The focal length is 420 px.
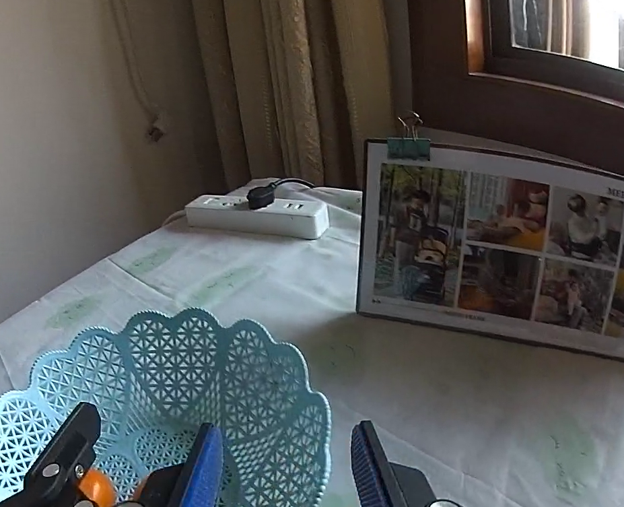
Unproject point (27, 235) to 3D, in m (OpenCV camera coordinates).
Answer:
(-0.511, -0.054, 0.624)

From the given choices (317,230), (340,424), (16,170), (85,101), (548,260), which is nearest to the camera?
(340,424)

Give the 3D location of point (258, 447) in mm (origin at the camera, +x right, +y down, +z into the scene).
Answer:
(-30, 111, 219)

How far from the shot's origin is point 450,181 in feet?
0.975

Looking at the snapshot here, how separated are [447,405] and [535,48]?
763 mm

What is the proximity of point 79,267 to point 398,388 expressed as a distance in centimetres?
68.7

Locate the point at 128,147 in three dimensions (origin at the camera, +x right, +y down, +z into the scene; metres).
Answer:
(-0.353, -0.222, 0.741)

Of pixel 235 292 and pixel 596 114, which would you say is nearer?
pixel 235 292

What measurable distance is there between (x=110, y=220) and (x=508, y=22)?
877 millimetres

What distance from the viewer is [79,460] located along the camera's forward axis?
121mm

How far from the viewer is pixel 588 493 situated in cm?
17.4

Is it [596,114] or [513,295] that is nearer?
[513,295]

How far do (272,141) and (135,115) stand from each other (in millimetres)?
278

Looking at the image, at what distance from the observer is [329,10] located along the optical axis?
649 mm

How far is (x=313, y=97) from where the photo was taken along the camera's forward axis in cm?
70.0

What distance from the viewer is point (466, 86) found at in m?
0.668

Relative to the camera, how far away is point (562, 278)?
0.277 metres

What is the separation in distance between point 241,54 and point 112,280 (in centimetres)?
52.8

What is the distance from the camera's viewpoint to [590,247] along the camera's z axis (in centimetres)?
26.5

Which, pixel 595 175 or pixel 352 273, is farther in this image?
pixel 352 273

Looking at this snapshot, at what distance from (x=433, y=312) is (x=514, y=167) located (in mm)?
131

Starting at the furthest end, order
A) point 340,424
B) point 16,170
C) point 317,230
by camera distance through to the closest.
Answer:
point 16,170 > point 317,230 > point 340,424

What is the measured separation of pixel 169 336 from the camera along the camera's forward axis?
0.268 m
